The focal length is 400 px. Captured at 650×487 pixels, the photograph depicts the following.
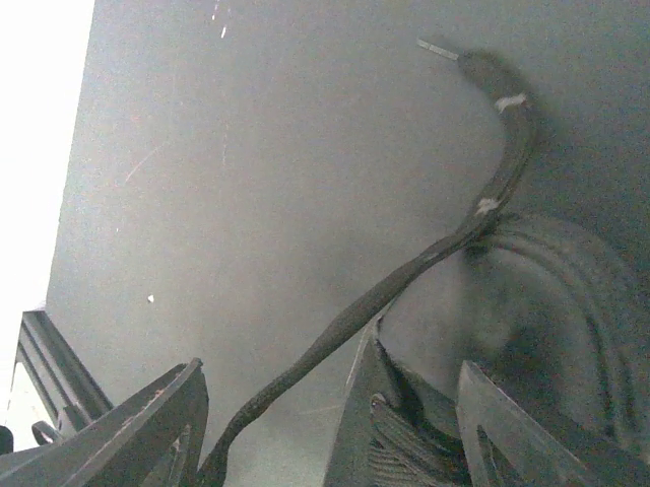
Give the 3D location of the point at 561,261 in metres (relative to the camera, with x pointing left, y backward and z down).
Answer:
(-0.060, -0.098, 0.004)

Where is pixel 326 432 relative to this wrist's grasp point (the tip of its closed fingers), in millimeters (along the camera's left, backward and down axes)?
(0, -95, 57)

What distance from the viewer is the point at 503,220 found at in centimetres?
11.3

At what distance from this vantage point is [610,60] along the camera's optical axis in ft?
0.414

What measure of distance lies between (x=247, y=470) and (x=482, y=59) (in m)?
0.160

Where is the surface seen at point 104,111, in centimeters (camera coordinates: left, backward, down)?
(21.9, -39.7, -13.5)

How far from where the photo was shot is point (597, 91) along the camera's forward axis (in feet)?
0.420

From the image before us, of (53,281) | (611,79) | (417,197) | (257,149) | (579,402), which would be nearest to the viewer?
(579,402)

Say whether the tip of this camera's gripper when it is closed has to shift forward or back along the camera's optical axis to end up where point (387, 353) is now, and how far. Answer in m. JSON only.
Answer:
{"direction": "forward", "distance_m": 0.033}

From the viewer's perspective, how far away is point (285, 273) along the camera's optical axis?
0.706ft

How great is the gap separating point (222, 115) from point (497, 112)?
0.579 feet

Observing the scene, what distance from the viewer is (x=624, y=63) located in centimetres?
12.4

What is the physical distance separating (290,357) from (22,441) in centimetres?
49.4

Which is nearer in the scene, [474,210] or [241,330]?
[474,210]

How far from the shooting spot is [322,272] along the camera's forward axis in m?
0.198

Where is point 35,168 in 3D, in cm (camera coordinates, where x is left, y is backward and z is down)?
(36.1, -49.7, -9.6)

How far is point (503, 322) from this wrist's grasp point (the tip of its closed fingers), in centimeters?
4.7

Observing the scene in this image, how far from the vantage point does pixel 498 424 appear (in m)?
0.074

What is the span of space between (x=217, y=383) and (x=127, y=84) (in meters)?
0.285

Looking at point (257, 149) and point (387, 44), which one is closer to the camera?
point (387, 44)

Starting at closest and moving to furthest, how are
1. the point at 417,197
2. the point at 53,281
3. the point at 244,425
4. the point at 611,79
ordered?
the point at 244,425
the point at 611,79
the point at 417,197
the point at 53,281

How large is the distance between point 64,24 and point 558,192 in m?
0.580

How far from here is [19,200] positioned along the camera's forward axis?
49.5 centimetres

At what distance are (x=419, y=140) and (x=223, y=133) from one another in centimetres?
14.2

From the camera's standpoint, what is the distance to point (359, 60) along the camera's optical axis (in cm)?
19.1

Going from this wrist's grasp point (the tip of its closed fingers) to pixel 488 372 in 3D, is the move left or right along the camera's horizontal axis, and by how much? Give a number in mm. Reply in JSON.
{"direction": "right", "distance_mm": 33}
